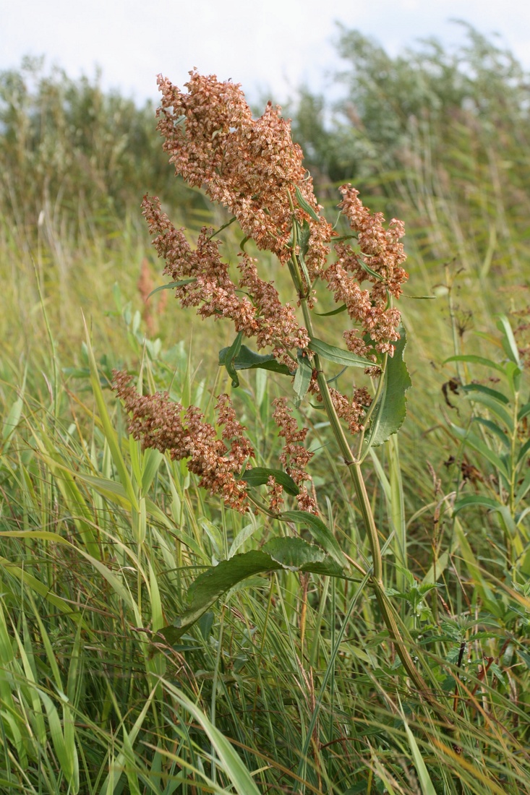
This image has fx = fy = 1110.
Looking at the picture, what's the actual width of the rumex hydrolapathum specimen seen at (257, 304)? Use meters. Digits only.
0.42
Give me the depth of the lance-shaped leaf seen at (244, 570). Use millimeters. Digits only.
1436
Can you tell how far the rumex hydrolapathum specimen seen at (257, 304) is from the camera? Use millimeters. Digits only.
1534
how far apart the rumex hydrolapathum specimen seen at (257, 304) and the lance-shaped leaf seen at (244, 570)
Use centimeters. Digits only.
37
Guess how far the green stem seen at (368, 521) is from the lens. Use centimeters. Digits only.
152
